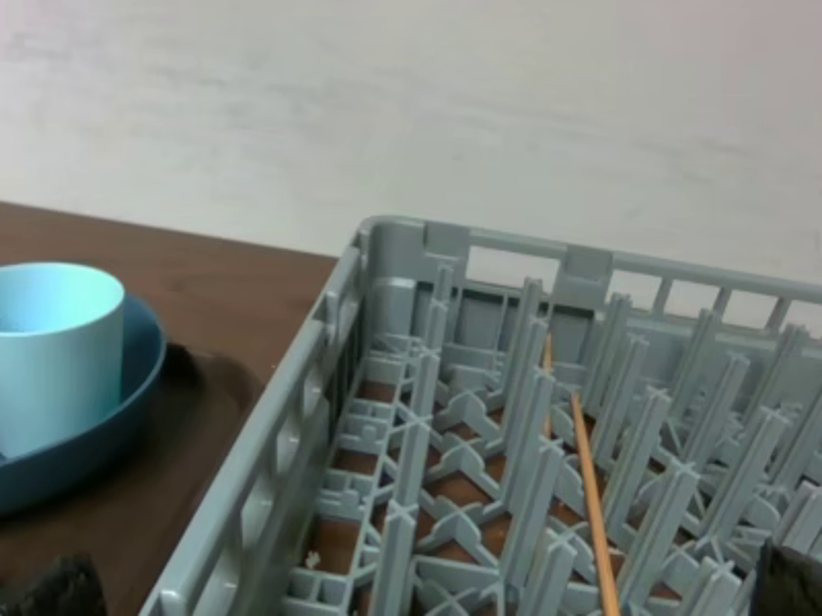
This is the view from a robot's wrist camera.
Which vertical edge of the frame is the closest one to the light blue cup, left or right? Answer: Left
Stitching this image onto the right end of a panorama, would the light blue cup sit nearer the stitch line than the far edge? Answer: Yes
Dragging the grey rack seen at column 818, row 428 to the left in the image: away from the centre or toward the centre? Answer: Toward the centre
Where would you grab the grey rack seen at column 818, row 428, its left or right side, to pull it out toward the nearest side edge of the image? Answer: Right
